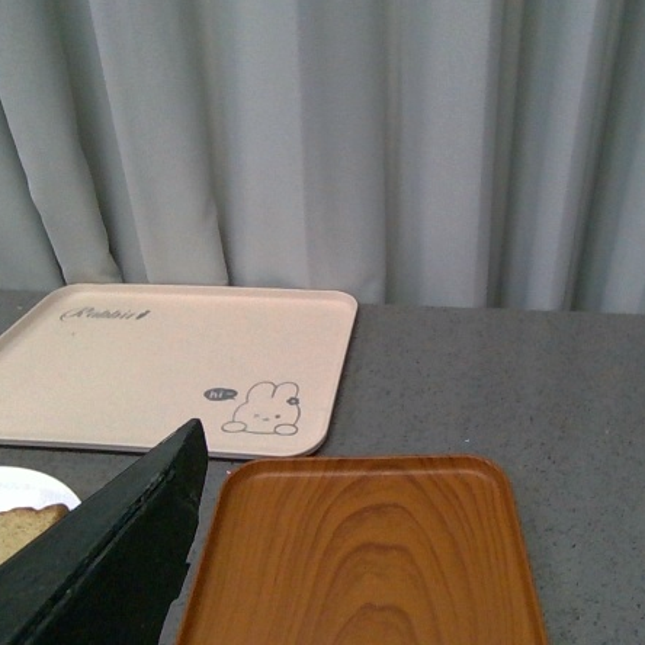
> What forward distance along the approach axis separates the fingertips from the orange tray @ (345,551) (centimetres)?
18.4
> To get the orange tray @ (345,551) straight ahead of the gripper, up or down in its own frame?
down
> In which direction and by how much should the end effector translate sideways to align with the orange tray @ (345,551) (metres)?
left 0.037
